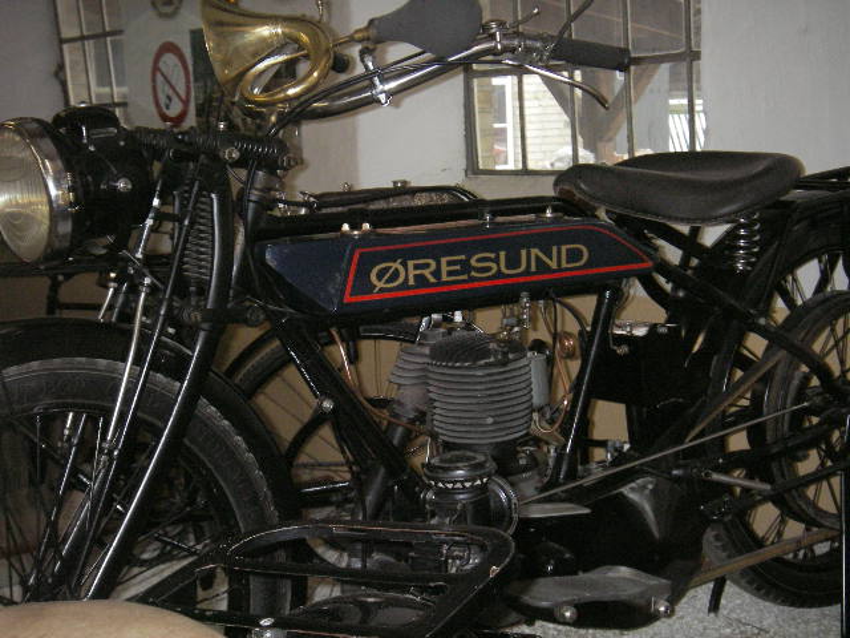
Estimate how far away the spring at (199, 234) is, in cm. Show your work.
Endpoints: (204, 192), (194, 286)
True span ≈ 10.5 cm
Span in pixels = √((204 − 194)² + (286 − 192)²) = 95 px
Focal length ≈ 1540 px
Distance = focal length × true span / span in pixels = 1540 × 10.5 / 95 = 170.2 cm
